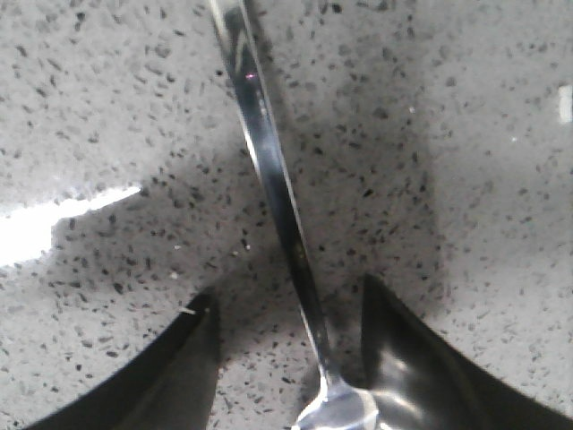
### Fingertips to the silver spoon: how far?
about 4.3 centimeters

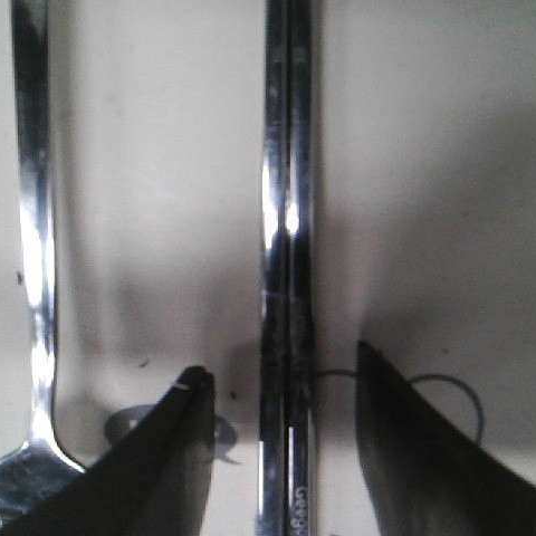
### Fingertips to the silver spoon at (34, 471): how far?
about 5.8 centimeters

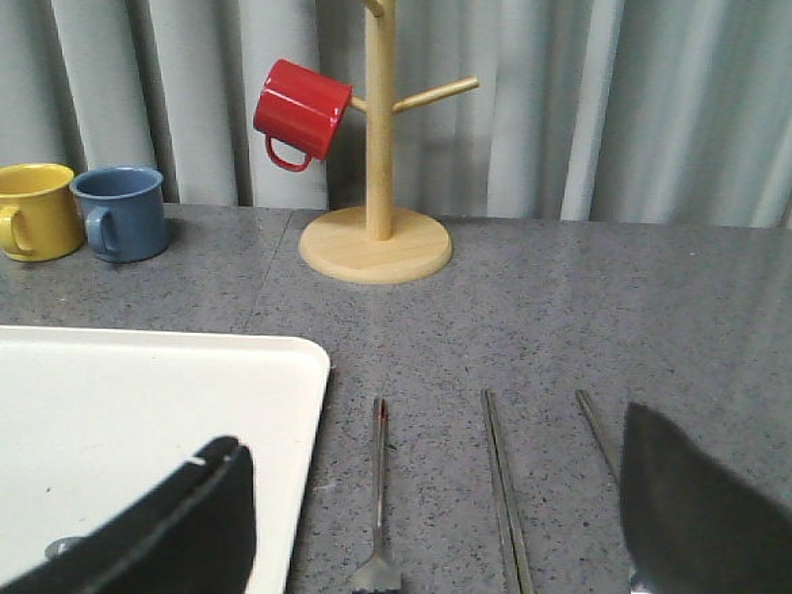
### Fingertips to the tray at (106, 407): how far?
about 39.4 centimeters

